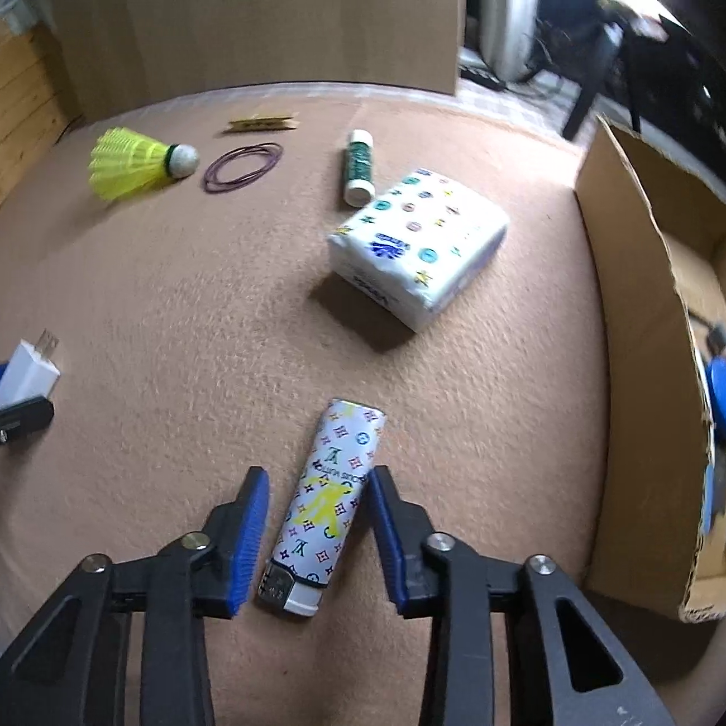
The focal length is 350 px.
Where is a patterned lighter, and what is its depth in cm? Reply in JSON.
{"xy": [326, 506], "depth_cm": 11.5}
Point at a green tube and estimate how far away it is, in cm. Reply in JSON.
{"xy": [358, 168], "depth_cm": 16.6}
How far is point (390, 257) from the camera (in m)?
0.124
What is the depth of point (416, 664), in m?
0.097
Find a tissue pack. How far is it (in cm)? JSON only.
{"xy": [419, 254], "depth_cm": 12.3}
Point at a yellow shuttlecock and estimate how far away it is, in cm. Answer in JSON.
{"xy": [137, 165], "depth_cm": 18.6}
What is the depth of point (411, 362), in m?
0.139
